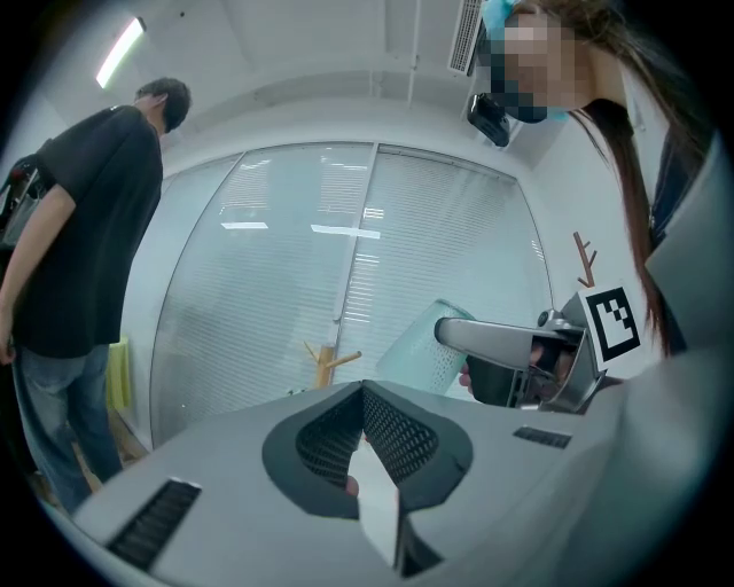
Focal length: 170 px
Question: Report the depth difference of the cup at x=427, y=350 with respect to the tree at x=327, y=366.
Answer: -0.087 meters.

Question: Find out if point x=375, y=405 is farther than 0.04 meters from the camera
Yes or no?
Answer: Yes.

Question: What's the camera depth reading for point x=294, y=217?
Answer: 0.806 meters.

